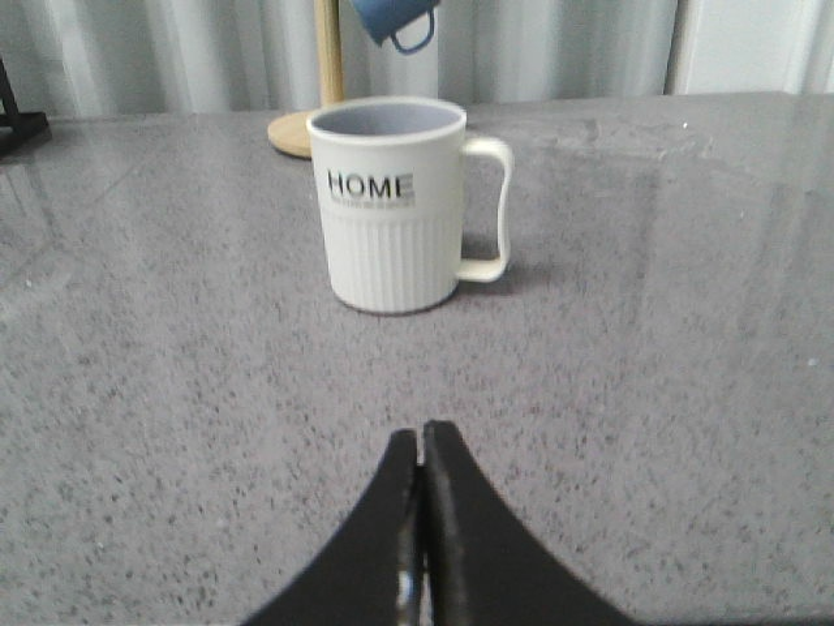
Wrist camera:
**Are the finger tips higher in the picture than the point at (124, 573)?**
yes

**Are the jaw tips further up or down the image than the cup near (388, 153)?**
down

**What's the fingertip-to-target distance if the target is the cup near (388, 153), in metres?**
0.216 m

